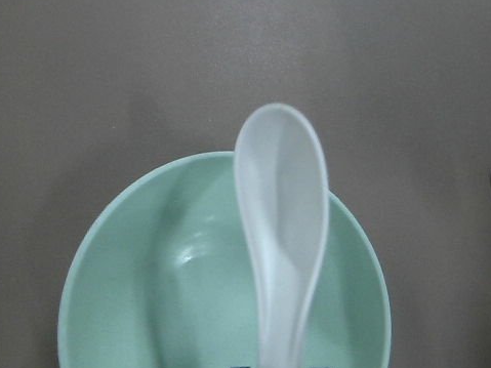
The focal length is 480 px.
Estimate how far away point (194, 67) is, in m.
0.281
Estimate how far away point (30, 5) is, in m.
0.268
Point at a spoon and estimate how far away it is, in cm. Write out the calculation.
Position in the image: (281, 176)
Edge pixels: (248, 247), (326, 238)
Apparent size = sqrt((326 - 248)**2 + (247 - 238)**2) = 79 px
Actual size ~ 3.2 cm
Depth = focal length * actual size / apparent size = 480 * 3.2 / 79 = 19.4 cm
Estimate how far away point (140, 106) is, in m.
0.266
